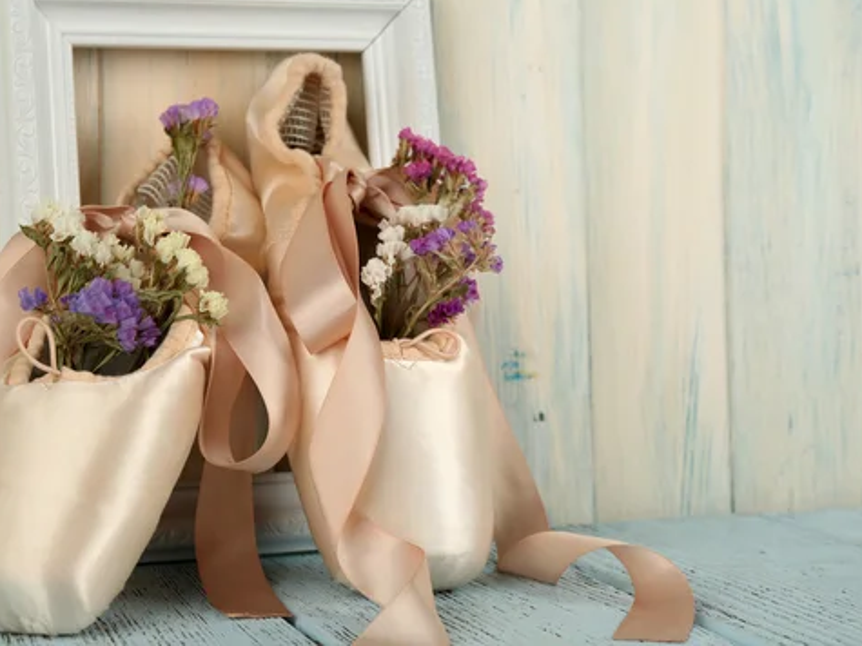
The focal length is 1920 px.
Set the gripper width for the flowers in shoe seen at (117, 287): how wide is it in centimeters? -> 7.3 cm
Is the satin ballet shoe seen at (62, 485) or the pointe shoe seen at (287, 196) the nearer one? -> the satin ballet shoe
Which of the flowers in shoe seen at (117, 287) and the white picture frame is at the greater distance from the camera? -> the white picture frame
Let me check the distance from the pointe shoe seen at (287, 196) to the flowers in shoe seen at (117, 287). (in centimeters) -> 11.4 cm
